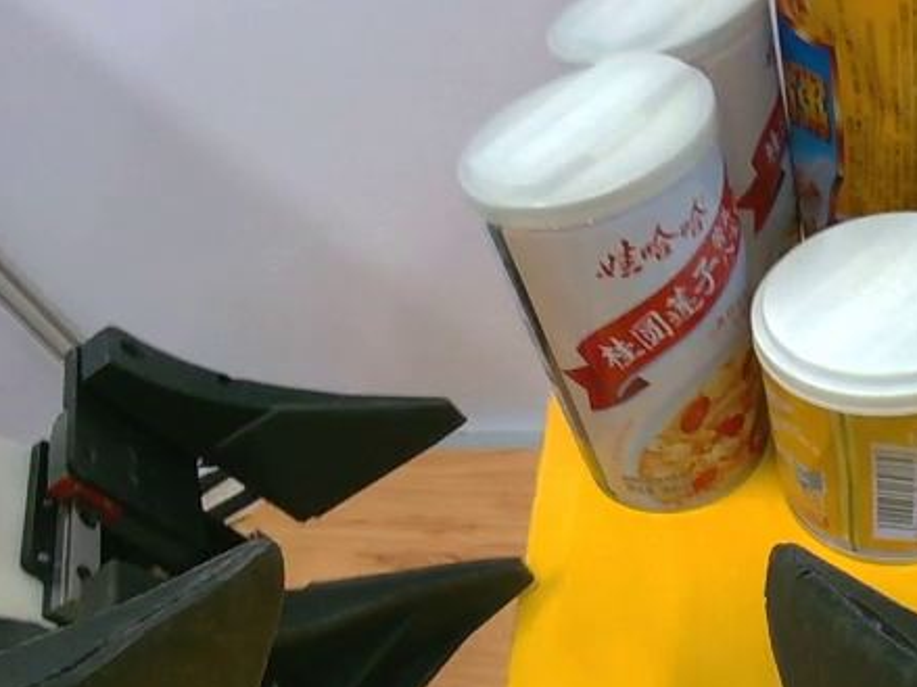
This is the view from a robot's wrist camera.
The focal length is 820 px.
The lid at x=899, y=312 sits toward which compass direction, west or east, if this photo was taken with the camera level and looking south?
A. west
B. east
A

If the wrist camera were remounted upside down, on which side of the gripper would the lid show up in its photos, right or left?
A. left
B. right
A

